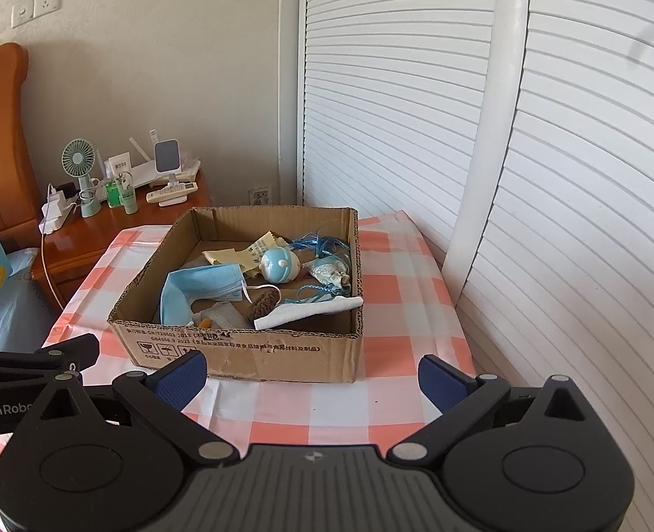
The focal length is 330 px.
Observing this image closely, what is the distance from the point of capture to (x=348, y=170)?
793 mm

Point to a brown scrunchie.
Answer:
(261, 305)

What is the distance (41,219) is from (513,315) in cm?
107.4

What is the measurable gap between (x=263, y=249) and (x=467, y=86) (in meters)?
0.384

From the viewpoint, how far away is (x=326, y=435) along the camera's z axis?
0.914ft

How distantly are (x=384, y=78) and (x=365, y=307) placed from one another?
0.447m

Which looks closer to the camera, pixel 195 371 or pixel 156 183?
pixel 195 371

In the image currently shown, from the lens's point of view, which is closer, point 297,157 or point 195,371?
point 195,371

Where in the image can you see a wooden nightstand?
(95, 232)

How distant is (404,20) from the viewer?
0.446m

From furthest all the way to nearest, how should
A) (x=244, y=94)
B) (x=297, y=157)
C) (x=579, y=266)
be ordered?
(x=297, y=157)
(x=244, y=94)
(x=579, y=266)

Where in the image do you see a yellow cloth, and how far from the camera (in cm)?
(241,254), 46.6 cm

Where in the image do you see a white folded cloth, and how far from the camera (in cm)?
(312, 311), 28.1 cm

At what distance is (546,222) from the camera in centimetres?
30.2

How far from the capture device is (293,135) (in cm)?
104.2

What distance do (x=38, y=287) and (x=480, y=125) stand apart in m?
0.938

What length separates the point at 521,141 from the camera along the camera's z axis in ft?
1.005

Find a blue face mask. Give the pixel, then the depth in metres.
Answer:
[201,285], 0.366 metres

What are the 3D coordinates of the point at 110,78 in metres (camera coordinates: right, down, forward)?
(-0.624, -0.561, 0.692)

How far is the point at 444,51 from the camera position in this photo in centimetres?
39.9

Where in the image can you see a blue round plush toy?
[279, 264]

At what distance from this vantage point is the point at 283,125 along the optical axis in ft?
3.329

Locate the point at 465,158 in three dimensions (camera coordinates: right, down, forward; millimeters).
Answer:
(206, -160, 440)
